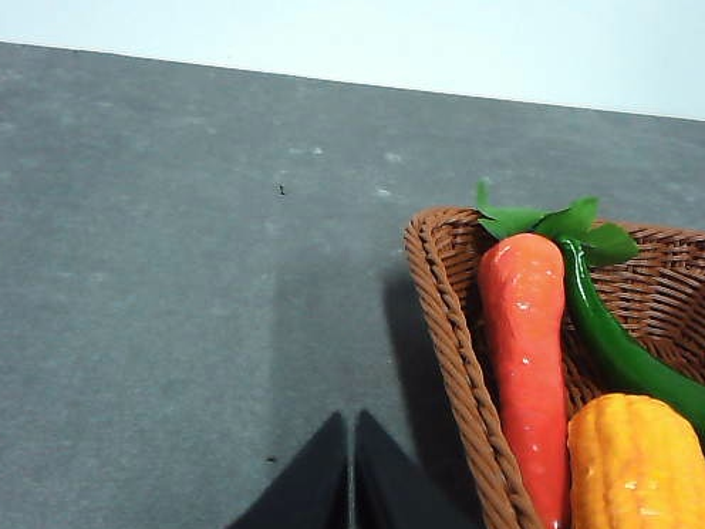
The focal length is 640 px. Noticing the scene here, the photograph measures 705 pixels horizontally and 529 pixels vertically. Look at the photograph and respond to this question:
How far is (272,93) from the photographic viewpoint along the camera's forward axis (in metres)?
0.673

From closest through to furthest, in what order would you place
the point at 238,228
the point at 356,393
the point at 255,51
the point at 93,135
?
the point at 356,393
the point at 238,228
the point at 93,135
the point at 255,51

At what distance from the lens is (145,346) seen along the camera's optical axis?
31.6 cm

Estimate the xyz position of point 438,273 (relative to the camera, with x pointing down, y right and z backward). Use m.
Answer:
(0.004, 0.038, -0.282)

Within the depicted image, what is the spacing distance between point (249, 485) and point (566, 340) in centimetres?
18.2

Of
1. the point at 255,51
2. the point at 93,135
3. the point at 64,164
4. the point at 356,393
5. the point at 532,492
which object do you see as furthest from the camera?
the point at 255,51

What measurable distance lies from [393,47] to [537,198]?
28.0 centimetres

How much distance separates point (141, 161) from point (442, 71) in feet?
1.271

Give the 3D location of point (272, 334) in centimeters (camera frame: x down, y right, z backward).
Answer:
(3.7, -4.2, -33.7)

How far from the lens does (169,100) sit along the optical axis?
608 millimetres

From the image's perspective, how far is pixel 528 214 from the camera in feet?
1.125

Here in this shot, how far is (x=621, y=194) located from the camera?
0.569 m

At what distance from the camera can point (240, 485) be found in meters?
0.255

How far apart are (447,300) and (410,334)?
3.55 inches

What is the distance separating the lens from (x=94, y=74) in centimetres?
64.0

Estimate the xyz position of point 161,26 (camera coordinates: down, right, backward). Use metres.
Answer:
(-0.248, -0.199, -0.682)

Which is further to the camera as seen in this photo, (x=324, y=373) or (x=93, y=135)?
(x=93, y=135)

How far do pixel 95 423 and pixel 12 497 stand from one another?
4.2 cm

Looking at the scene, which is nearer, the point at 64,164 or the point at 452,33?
the point at 64,164

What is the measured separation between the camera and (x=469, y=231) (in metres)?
0.338

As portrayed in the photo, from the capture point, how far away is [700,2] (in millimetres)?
712

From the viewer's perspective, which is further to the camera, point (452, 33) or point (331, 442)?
point (452, 33)

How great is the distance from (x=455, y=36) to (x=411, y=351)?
0.485 m
